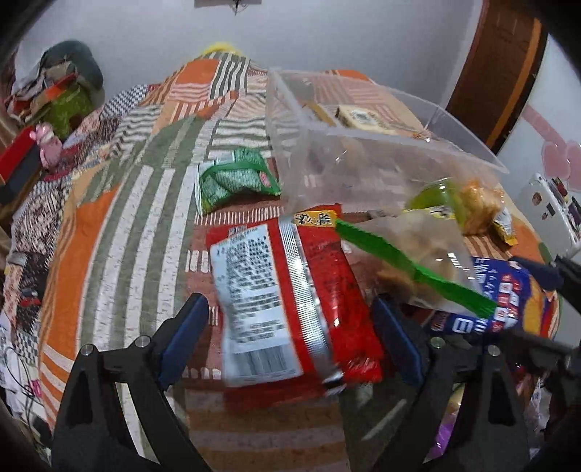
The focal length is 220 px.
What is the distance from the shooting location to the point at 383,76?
138.7 centimetres

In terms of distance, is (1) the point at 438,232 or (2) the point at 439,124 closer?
(1) the point at 438,232

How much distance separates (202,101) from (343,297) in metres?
0.576

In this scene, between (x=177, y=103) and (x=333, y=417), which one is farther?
(x=177, y=103)

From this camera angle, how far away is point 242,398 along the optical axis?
90 millimetres

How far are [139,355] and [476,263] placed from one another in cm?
19.2

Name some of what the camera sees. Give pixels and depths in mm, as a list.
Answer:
- green packet (236, 178): 163 mm
- red snack packet (291, 291): 103 mm
- green strip (392, 255): 91 mm

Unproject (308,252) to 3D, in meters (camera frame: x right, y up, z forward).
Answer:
(0.009, -0.009, 0.112)

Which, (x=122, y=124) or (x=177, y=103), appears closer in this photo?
(x=122, y=124)

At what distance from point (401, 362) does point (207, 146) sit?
0.243 metres

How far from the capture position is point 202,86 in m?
0.483

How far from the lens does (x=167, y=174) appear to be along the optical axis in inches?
7.23

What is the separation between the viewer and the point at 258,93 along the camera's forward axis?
44.3 centimetres

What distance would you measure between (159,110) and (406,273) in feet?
1.928

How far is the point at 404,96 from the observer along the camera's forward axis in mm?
231

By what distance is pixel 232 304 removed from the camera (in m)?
0.107

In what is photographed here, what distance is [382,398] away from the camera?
8.9 centimetres

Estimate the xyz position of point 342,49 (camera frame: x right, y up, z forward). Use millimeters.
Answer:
(374, 1346, 1166)
